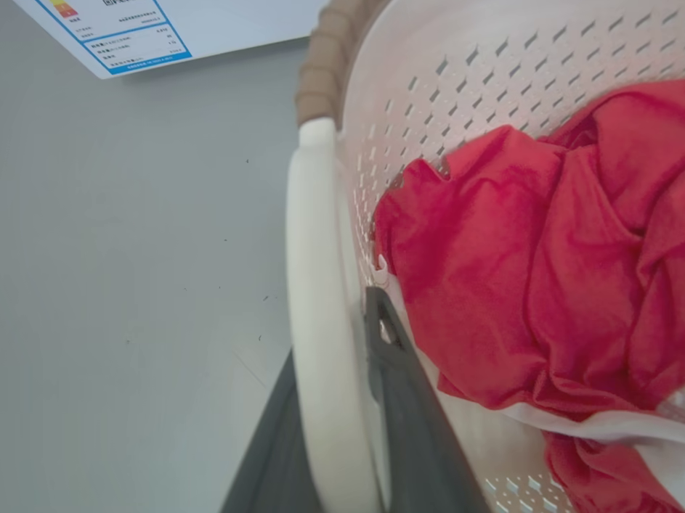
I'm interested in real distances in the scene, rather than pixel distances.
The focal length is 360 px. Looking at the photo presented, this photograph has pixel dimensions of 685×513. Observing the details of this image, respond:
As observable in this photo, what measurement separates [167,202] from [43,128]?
0.105 m

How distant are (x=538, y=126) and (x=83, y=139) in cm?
29.1

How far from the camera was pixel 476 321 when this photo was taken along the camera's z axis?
0.587 ft

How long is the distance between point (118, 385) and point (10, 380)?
0.238 feet

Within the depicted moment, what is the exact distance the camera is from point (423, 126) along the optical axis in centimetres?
16.6

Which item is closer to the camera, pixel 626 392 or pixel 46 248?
pixel 626 392

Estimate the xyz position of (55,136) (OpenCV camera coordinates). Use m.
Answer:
(-0.198, -0.083, 0.253)

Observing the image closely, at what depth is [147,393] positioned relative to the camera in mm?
230

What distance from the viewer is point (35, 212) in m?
0.246

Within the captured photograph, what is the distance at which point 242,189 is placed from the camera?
24.6cm

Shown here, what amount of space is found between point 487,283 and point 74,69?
314 millimetres

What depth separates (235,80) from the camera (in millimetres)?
256

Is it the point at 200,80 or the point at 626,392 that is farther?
the point at 200,80

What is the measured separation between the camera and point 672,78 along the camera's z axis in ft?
0.549

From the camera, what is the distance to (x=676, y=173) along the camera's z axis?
0.155 meters

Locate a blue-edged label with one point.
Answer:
(134, 31)

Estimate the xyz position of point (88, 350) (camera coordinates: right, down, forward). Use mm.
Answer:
(-164, 61, 233)

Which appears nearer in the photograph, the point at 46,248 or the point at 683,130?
the point at 683,130
